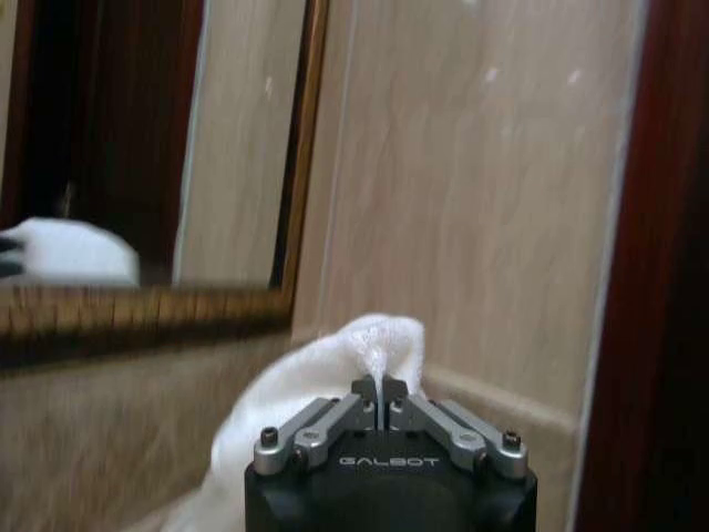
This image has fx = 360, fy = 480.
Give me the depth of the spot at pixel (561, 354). Maybe 45.6 cm.
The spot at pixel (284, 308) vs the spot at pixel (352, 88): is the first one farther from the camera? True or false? false
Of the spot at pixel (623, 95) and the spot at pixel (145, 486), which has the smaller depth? The spot at pixel (145, 486) sits closer.
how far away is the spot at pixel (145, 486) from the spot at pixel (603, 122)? 60.4 cm
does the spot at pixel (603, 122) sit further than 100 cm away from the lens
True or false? false
